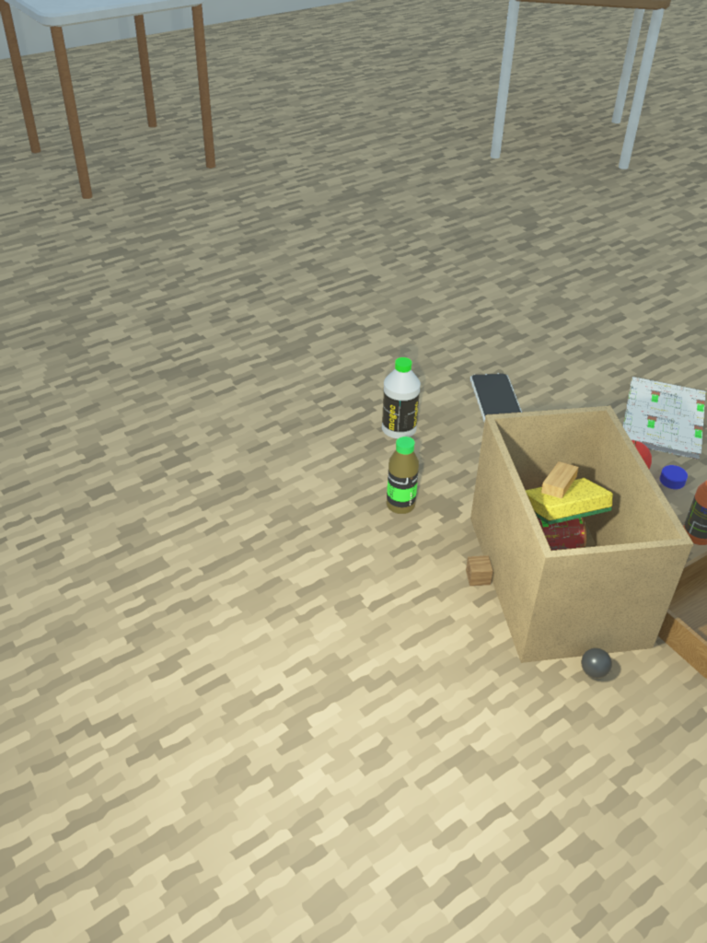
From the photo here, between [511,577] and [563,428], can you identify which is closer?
[511,577]

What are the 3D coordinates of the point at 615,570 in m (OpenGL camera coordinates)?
(0.345, -0.131, -1.173)

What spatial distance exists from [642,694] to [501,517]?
0.315 m

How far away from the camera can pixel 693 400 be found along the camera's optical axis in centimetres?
174.9

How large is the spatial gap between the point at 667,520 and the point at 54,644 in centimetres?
88.2

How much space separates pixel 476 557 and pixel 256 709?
1.363 ft

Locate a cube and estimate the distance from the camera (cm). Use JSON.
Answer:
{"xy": [479, 570], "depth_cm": 136.9}

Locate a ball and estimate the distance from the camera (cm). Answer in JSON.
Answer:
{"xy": [596, 663], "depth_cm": 123.6}

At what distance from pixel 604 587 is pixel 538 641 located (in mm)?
126

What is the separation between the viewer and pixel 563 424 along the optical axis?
1380mm

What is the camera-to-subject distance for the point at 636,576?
3.899ft

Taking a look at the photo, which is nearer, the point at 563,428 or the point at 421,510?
the point at 563,428

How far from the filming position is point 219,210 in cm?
237.3

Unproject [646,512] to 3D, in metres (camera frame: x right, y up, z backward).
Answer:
(0.417, -0.058, -1.263)

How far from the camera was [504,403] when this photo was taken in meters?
1.735

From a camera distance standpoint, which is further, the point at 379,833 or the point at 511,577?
the point at 511,577

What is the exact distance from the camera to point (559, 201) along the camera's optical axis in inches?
96.76

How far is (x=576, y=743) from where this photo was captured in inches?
46.59

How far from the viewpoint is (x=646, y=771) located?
3.789ft
